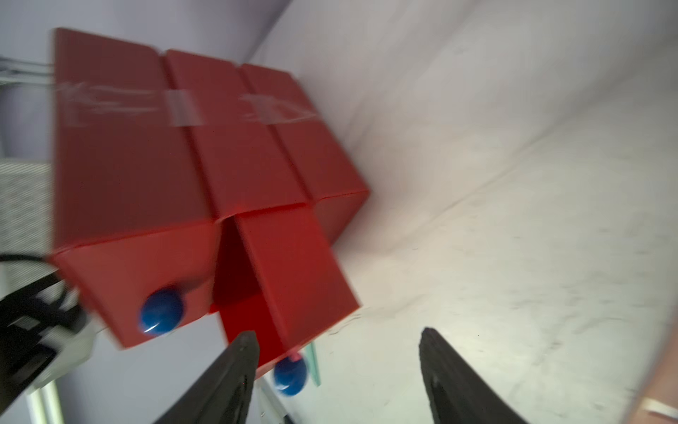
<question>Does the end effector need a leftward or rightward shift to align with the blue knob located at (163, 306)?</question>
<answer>Left.</answer>
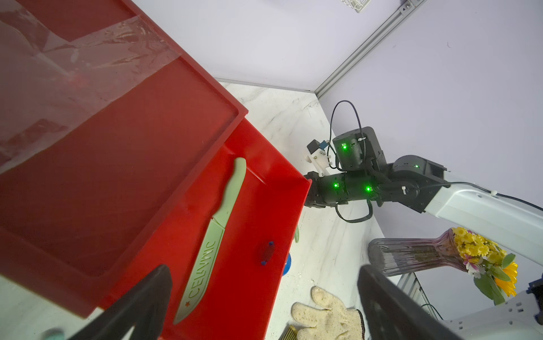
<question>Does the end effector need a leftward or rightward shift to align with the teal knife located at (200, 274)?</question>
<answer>Left.</answer>
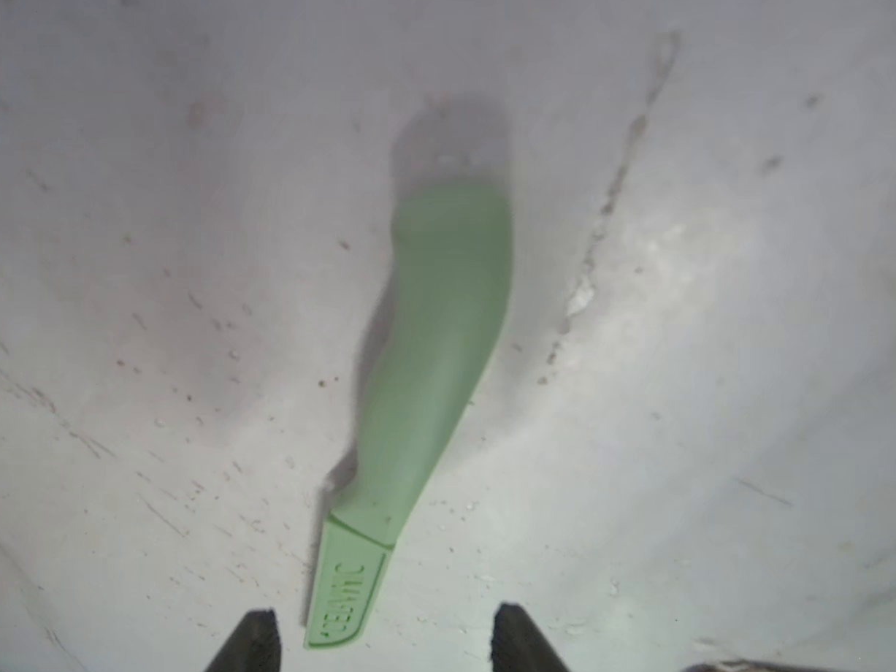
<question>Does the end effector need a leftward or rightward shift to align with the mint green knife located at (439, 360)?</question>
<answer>Right.</answer>
